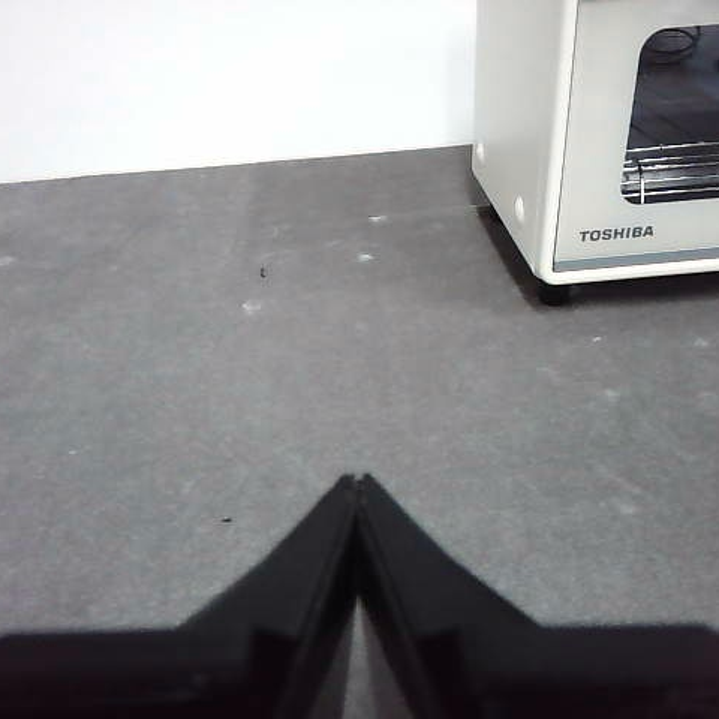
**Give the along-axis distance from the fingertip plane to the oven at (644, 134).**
Estimated 26.3 cm.

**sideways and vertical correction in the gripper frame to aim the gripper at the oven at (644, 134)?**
You'd move 14.7 cm to the right and 5.7 cm up.

